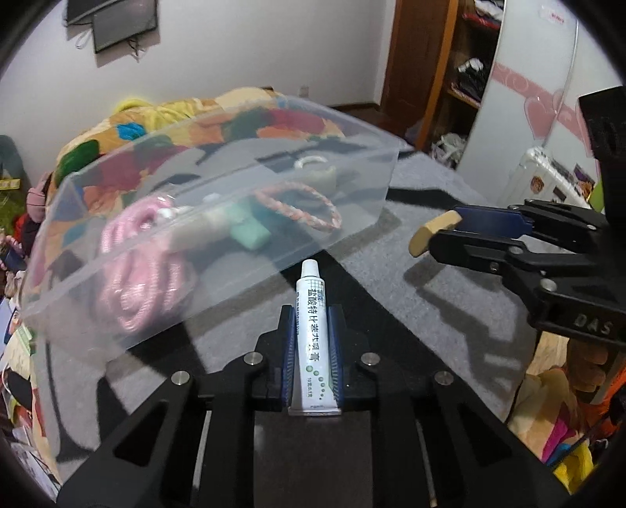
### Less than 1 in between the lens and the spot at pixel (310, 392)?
nope

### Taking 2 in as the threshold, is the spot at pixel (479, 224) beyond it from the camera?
yep

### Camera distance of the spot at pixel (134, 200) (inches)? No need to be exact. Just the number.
8

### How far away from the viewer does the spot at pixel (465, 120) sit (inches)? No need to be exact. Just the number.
47

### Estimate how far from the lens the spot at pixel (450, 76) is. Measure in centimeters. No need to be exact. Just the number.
89

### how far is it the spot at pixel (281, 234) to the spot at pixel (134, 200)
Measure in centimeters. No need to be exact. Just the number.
18

